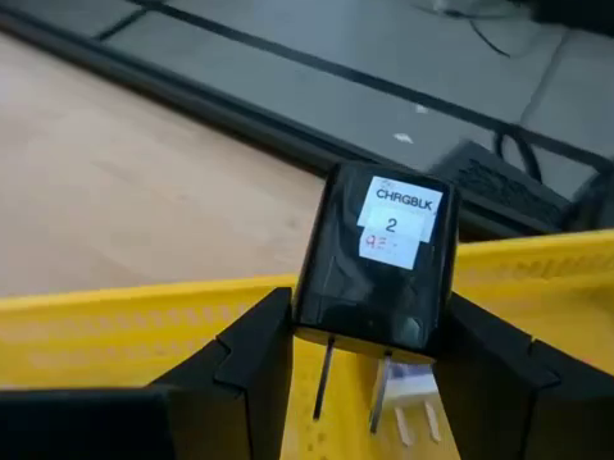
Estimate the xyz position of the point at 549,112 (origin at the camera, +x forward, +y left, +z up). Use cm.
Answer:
(156.5, -92.6, 45.0)

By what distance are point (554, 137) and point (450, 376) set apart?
5.555ft

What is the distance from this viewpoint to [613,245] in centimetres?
16.6

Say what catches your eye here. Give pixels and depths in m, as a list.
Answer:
- small black charger block (378, 262): 0.085 m

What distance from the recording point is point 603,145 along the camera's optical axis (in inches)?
57.51

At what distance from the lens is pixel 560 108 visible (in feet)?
5.174

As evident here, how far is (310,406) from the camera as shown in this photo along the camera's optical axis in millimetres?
184

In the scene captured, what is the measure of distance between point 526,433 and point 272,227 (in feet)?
0.633

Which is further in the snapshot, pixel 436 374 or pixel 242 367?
pixel 436 374

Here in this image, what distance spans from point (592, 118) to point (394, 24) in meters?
0.948

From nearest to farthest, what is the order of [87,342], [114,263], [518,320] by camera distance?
[87,342]
[518,320]
[114,263]

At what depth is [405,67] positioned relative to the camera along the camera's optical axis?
1.755 meters

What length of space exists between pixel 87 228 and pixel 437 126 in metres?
1.498

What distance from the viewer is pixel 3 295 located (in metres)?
0.225

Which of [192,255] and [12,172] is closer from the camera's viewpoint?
[192,255]

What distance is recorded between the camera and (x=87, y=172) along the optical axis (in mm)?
273

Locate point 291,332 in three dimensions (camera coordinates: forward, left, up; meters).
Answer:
(0.091, 0.003, -0.022)

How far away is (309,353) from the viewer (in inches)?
7.78
